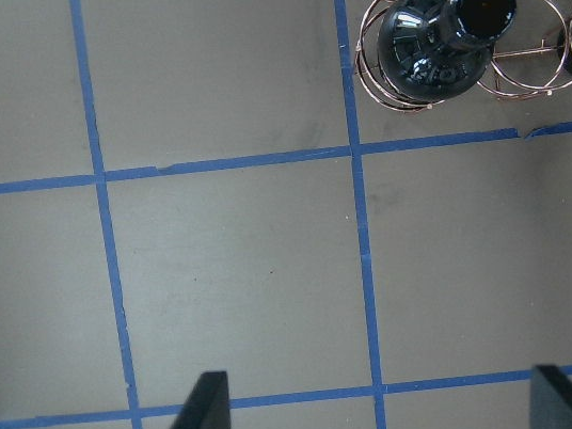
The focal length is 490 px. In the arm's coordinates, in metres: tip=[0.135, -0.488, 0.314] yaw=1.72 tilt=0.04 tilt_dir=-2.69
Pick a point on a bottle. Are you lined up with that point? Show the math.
Bottle: at (440, 62)
Where the gripper would land: (357, 240)
Error right in the picture: about 0.047 m
Error up in the picture: about 0.130 m
Picture right, in the arm's axes = (cos(yaw), sin(yaw)) = (cos(1.72), sin(1.72)) = (-0.149, 0.989)
Picture up, in the arm's axes = (-sin(yaw), cos(yaw)) = (-0.989, -0.149)
Move = error right * picture right + error up * picture up = 0.047 * (-0.149, 0.989) + 0.130 * (-0.989, -0.149) = (-0.136, 0.027) m
New position = tip + move = (0.135, -0.488) + (-0.136, 0.027) = (-0.001, -0.461) m
Length of the move = sqrt((-0.136)^2 + 0.027^2) = 0.139 m
Lined up (within 0.02 m)? 0.139 >= 0.02, so no
